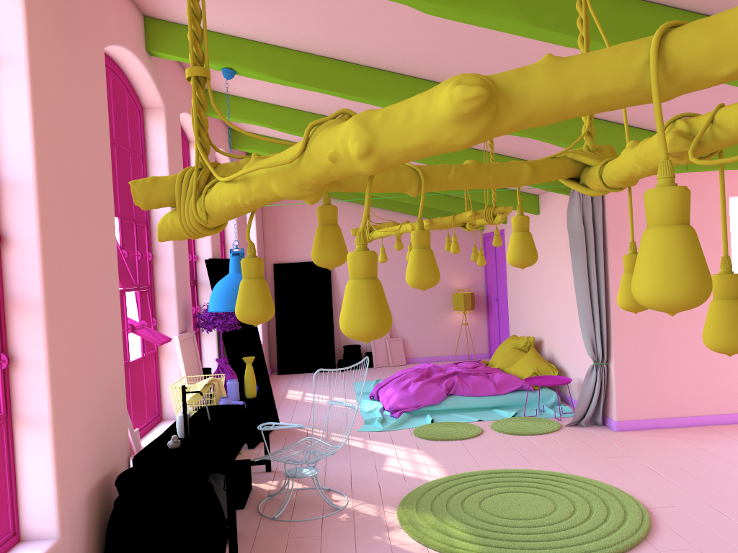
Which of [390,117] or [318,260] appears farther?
[318,260]

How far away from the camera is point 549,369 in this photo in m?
8.76

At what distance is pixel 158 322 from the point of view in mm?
5757

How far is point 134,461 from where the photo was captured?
4.23 metres

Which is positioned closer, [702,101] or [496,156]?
[702,101]

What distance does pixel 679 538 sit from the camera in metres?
4.39

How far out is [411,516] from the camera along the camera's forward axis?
4.90m

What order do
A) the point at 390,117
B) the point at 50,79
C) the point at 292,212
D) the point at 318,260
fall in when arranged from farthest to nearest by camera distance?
the point at 292,212 → the point at 50,79 → the point at 318,260 → the point at 390,117

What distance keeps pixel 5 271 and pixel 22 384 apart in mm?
563

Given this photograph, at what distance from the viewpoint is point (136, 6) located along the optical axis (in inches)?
197

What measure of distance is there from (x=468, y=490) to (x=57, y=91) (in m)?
4.24

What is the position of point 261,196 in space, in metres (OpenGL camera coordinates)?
(-0.24, 0.19, -1.41)

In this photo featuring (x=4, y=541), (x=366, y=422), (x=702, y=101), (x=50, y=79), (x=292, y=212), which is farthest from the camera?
(x=292, y=212)

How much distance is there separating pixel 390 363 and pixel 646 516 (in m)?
8.26

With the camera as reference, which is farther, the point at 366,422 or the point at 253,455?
the point at 366,422

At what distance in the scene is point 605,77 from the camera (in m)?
0.90

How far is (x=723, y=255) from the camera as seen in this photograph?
136 centimetres

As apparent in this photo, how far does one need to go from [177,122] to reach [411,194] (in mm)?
4876

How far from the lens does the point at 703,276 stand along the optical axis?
2.75ft

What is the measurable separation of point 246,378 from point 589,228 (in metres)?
4.10

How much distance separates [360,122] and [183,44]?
15.4ft

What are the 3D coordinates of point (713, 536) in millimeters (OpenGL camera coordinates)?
(2376, -1742, -4412)

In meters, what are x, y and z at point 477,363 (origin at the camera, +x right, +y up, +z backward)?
(1.71, -1.25, -10.08)
